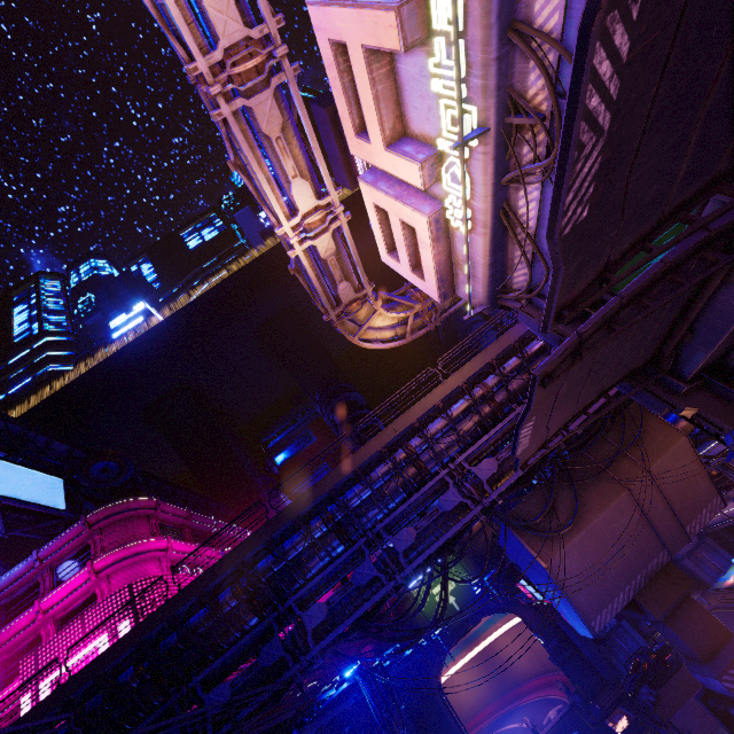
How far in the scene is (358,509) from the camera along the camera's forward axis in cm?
1800

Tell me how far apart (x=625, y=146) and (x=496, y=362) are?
16200 mm

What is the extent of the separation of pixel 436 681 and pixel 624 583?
3578 cm

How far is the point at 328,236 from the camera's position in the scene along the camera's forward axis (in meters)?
14.8

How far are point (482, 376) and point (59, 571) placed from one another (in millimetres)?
40488

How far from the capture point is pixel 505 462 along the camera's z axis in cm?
1767

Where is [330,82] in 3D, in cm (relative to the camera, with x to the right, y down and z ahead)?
(-90, -713, 918)

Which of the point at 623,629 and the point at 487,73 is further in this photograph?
the point at 623,629

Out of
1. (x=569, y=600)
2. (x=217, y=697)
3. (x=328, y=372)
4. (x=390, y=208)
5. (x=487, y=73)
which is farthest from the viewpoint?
(x=328, y=372)

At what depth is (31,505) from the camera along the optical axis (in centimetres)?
3303

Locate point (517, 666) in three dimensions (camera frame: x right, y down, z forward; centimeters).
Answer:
(2341, 4655, 5697)

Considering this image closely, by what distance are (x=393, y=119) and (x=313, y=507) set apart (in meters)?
15.3

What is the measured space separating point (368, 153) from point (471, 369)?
11.4 m

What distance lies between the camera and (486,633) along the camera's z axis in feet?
198

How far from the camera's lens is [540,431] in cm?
693

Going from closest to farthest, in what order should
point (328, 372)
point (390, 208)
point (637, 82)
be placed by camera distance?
point (637, 82) → point (390, 208) → point (328, 372)

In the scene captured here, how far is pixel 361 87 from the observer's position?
27.2 ft

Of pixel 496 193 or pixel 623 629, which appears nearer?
pixel 496 193

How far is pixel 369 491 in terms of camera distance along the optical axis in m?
17.5

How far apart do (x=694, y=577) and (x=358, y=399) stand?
46.2m

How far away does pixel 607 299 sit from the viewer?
9258 millimetres

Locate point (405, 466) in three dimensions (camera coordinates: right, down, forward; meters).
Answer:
(1.87, 4.84, 17.91)
